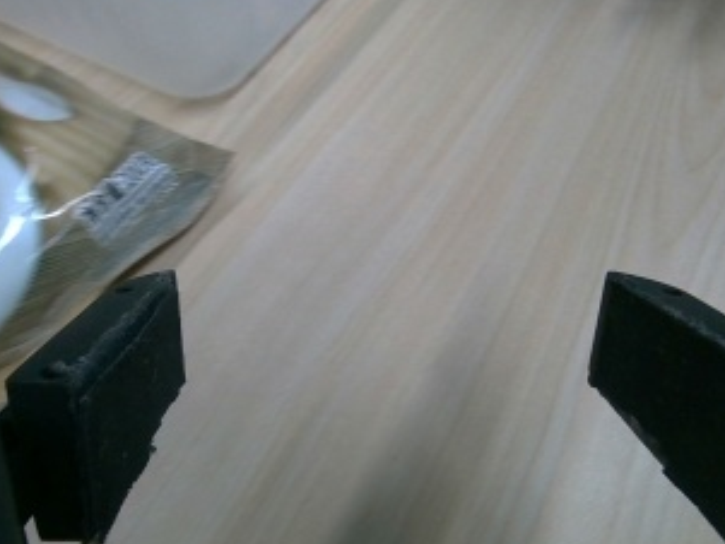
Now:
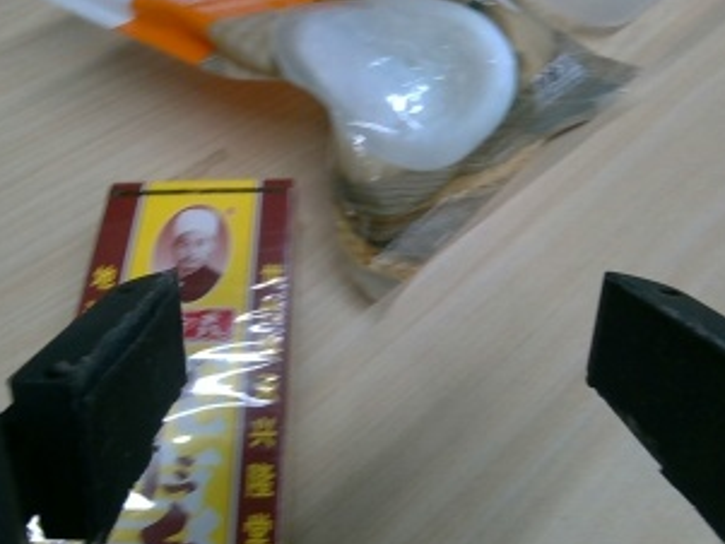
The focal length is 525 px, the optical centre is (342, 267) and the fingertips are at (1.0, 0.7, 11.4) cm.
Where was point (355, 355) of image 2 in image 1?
out of view
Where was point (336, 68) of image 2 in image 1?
out of view
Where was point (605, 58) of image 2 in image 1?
[201, 143]
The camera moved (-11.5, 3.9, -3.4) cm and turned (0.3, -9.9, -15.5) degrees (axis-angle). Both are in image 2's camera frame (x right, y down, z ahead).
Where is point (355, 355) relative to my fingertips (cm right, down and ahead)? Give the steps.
Match in image 1: out of view, so can't triangulate
Estimated depth ≈ 16.3 cm
Right of the camera = (x − centre x) × depth / focal length = (355 − 342) × 16.3 / 525 = 0.4 cm
Down from the camera = (y − centre y) × depth / focal length = (355 − 267) × 16.3 / 525 = 2.7 cm
From the fingertips = (right, down, depth) − fingertips = (0.4, 2.7, 16.3) − (1.0, 0.7, 11.4) = (-0.6, 2.0, 4.9) cm
Between the fingers? no
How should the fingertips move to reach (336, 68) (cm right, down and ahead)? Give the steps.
Match in image 1: out of view, so can't triangulate
Estimated depth ≈ 16.2 cm
Right of the camera = (x − centre x) × depth / focal length = (336 − 342) × 16.2 / 525 = -0.2 cm
Down from the camera = (y − centre y) × depth / focal length = (68 − 267) × 16.2 / 525 = -6.1 cm
From the fingertips = (right, down, depth) − fingertips = (-0.2, -6.1, 16.2) − (1.0, 0.7, 11.4) = (-1.2, -6.8, 4.8) cm
Between the fingers? no
